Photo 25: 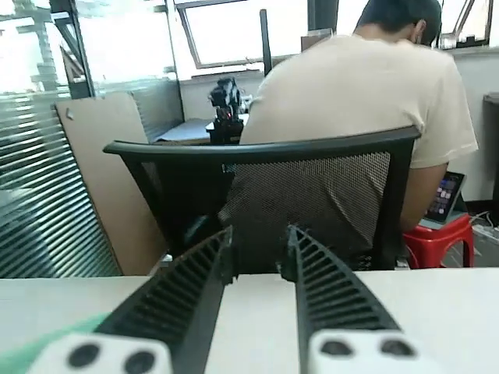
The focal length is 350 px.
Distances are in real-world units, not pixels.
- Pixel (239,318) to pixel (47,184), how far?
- 34.5 inches or so.
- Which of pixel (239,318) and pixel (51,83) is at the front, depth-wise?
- pixel (239,318)
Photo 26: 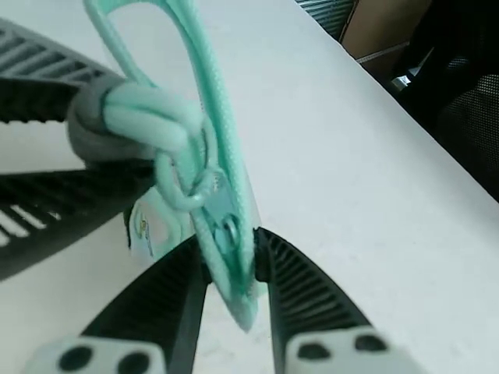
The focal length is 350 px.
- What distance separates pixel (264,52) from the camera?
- Approximately 16.6 inches.
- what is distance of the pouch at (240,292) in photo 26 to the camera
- I'd estimate 5.0 inches.
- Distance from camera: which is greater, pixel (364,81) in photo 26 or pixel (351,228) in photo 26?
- It would be pixel (364,81) in photo 26.
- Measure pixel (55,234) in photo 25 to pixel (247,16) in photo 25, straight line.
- I'd say 65.3 inches.
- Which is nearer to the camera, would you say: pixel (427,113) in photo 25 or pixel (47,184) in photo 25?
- I'd say pixel (427,113) in photo 25.
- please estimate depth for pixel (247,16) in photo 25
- It's 83.1 inches away.
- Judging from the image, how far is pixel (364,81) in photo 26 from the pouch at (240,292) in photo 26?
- roughly 15.1 inches
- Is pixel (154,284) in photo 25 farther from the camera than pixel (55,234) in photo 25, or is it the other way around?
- Pixel (55,234) in photo 25 sits farther back.
